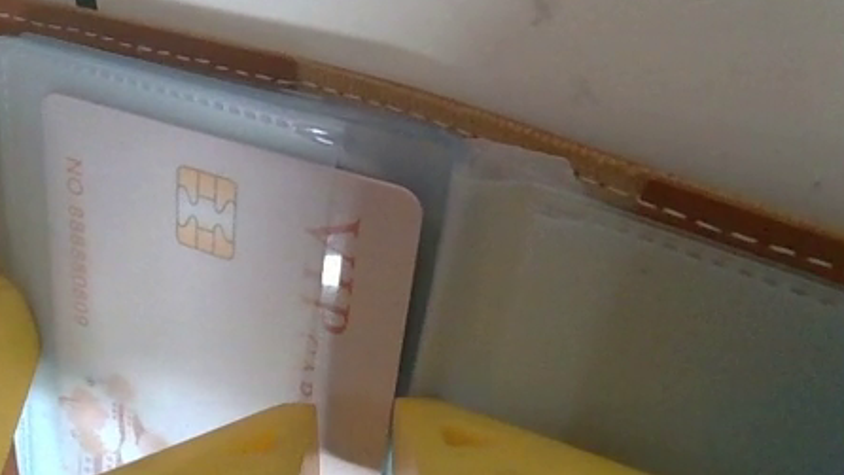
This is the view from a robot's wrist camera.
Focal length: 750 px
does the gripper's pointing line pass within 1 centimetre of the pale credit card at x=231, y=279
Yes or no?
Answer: no
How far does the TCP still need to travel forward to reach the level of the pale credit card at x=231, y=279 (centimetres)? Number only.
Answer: 0.9
